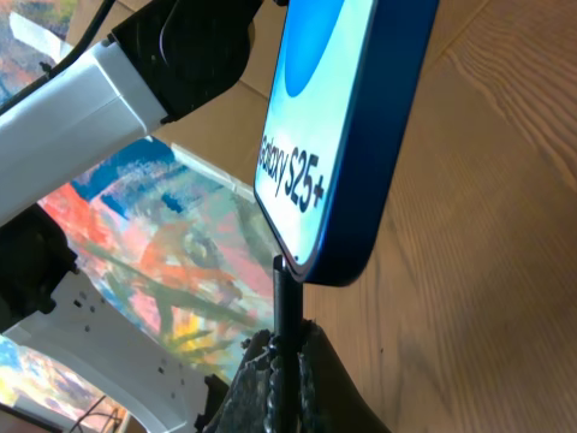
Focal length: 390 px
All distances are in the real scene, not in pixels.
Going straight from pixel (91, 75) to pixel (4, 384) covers 188 cm.
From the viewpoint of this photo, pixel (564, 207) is 34 cm away.
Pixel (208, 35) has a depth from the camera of 20 cm.
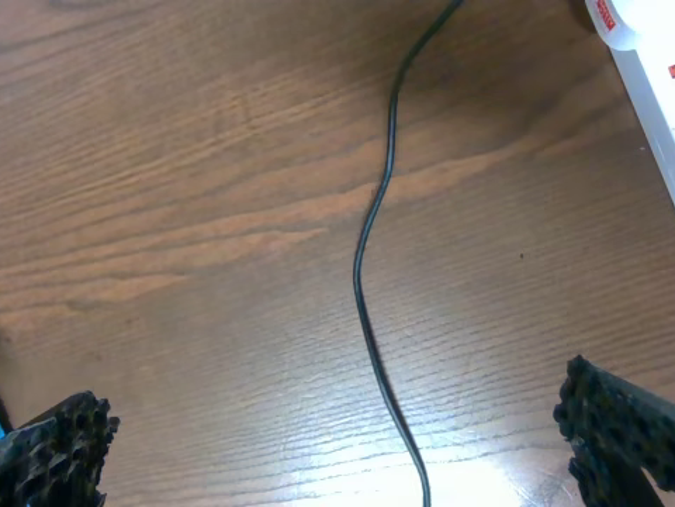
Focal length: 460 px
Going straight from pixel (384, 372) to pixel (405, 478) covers 7 cm.
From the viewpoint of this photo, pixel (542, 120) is 29 cm away.
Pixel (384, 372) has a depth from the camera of 30 cm.
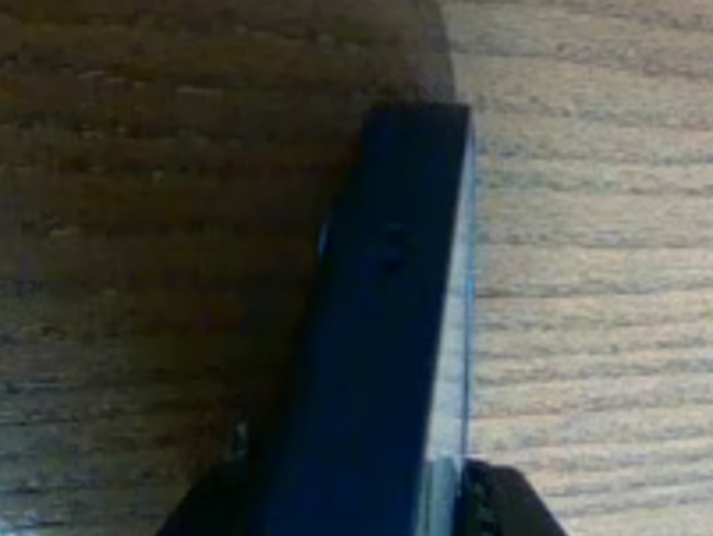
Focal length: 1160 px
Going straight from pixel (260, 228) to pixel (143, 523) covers 3 cm.
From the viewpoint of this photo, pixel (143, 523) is 10 cm away.
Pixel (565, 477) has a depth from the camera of 12 cm.
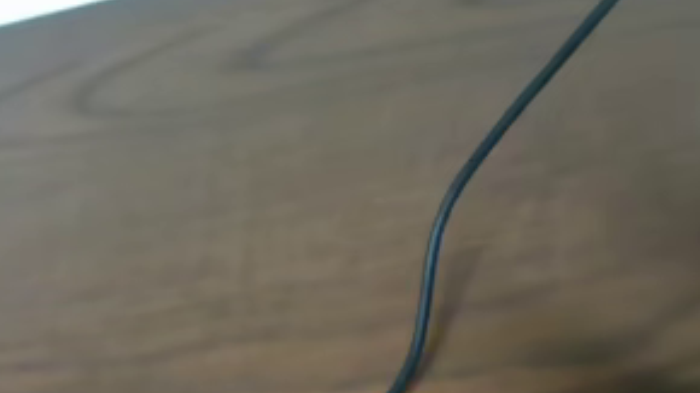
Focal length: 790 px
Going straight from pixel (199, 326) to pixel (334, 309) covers 6 cm.
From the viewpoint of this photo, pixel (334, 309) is 34 cm away.
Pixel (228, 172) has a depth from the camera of 42 cm.
